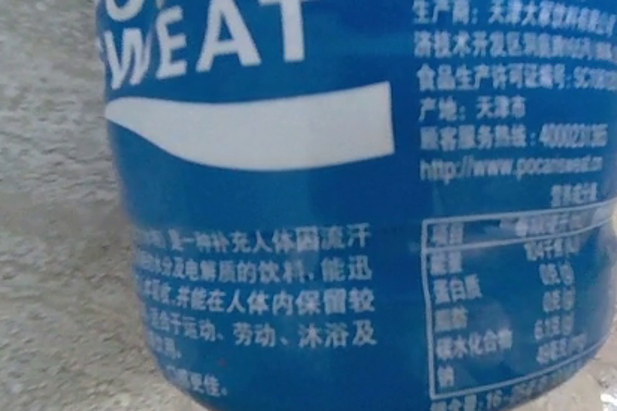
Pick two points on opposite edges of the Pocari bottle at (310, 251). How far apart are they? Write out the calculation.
Real size ~ 5.9 cm
Opposite edges: (135, 251), (616, 251)
Size in pixels = 616 - 135 = 481 px
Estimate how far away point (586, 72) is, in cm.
6.3
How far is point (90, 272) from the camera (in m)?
0.101
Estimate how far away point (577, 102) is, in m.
0.062
